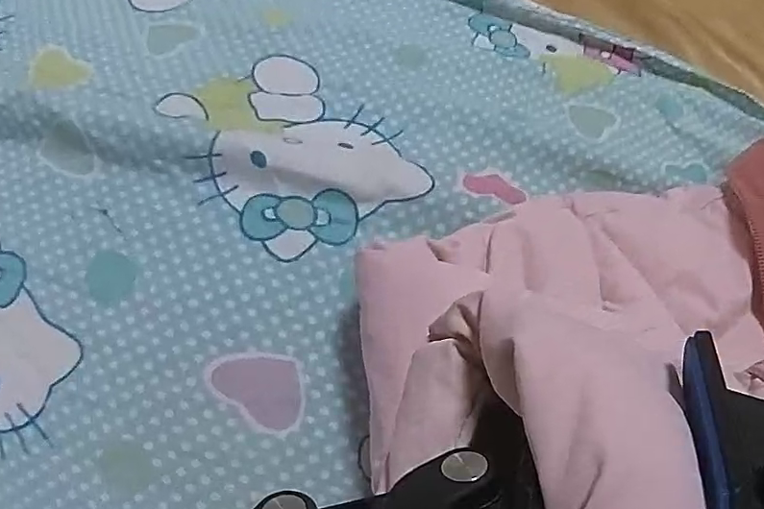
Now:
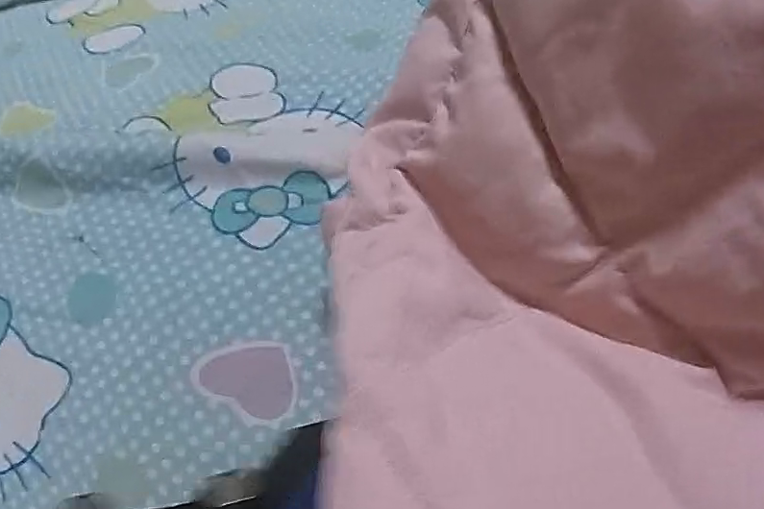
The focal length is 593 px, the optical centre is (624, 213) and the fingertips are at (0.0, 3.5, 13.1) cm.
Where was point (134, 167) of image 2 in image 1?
[167, 152]
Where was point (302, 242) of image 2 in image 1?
[325, 261]
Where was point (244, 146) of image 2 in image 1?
[280, 153]
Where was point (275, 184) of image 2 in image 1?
[305, 197]
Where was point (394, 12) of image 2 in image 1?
[443, 30]
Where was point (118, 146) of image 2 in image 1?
[154, 127]
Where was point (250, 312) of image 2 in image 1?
[267, 323]
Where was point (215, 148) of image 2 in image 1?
[253, 151]
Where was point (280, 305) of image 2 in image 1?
[296, 321]
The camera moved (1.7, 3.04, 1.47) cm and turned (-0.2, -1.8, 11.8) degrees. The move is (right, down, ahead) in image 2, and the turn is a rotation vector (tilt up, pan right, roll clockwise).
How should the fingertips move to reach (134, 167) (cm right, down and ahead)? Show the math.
Match in image 1: (167, 152)
Lens distortion: too large to triangulate
Estimated depth ≈ 17.5 cm
Right of the camera ≈ -19.5 cm
Down from the camera ≈ -1.8 cm
Offset = (right, down, depth) − fingertips = (-19.5, -1.8, 17.5) − (0.0, 3.5, 13.1) = (-19.5, -5.3, 4.4) cm
Is that point where the fingertips would close? no
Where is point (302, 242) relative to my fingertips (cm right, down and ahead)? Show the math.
Match in image 1: (325, 261)
Lens distortion: too large to triangulate
Estimated depth ≈ 19.9 cm
Right of the camera ≈ -12.1 cm
Down from the camera ≈ 1.1 cm
Offset = (right, down, depth) − fingertips = (-12.1, 1.1, 19.9) − (0.0, 3.5, 13.1) = (-12.1, -2.4, 6.8) cm
Is that point where the fingertips would close? no
